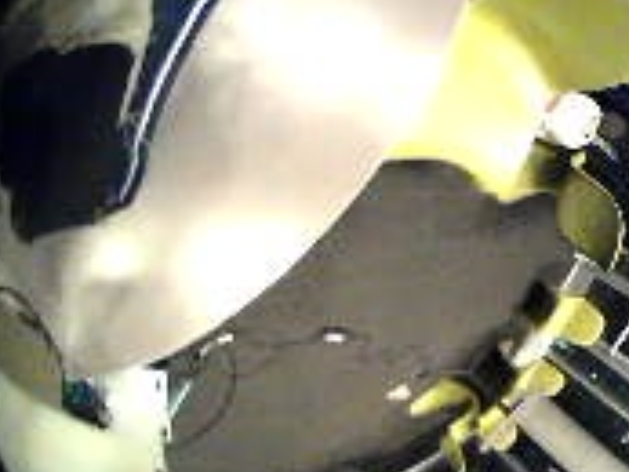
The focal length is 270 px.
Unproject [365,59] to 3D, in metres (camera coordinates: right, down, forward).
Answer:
(0.033, -0.159, 0.223)

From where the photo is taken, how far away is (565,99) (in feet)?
2.748

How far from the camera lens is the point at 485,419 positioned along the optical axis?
2212 mm

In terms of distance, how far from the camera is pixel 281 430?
5.611 ft

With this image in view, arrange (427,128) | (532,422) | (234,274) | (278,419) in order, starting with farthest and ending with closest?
(532,422)
(278,419)
(427,128)
(234,274)

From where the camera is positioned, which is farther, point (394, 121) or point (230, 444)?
point (230, 444)

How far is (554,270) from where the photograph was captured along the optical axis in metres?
2.049

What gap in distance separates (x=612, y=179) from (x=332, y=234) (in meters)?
1.343

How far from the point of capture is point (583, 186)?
73.8cm

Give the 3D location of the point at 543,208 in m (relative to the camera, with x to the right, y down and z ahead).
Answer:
(1.654, -0.216, 1.524)

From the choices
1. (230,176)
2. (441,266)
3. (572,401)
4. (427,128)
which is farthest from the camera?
(572,401)

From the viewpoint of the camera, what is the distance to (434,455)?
265.1 centimetres

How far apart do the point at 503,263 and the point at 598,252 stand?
968 mm

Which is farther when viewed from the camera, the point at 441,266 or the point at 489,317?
the point at 489,317

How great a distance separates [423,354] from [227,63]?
2083 millimetres

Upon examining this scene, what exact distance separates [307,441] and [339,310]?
51.29 inches

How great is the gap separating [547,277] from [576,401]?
415.9cm

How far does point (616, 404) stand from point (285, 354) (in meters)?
3.660

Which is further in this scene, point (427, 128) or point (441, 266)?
point (441, 266)

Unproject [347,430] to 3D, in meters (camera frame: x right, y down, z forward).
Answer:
(0.129, 1.565, 1.983)

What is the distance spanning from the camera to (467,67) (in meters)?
0.513

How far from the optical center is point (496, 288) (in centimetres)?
177.1

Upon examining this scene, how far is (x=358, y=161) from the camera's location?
0.268 metres
